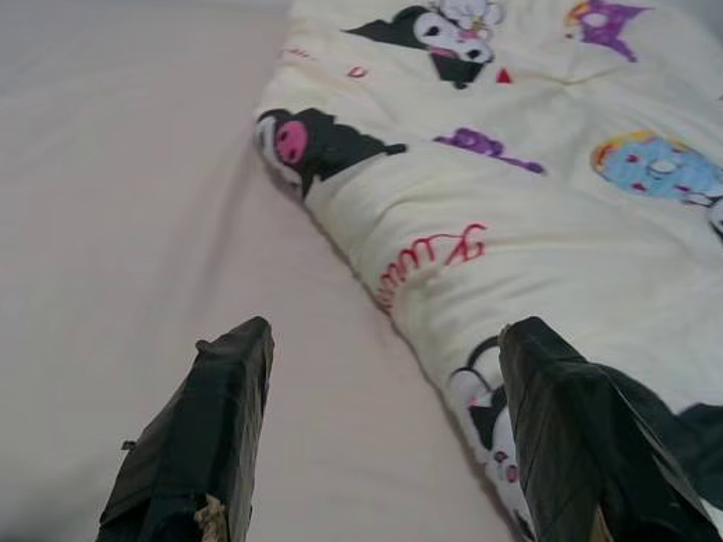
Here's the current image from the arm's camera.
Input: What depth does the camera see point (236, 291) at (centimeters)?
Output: Its depth is about 50.2 cm.
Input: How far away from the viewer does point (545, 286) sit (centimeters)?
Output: Depth: 38.6 cm.
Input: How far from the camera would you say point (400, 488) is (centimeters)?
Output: It's 38.9 cm away.
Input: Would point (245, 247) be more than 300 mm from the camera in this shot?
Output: yep
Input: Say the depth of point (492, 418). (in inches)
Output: The depth is 13.9 in.
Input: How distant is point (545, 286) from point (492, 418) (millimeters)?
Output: ~96 mm
